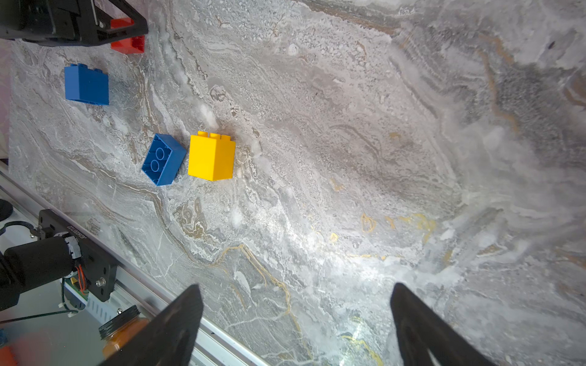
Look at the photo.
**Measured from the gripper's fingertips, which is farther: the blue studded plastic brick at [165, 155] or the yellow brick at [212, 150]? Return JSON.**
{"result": "blue studded plastic brick"}

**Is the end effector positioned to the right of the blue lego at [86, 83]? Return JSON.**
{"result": true}

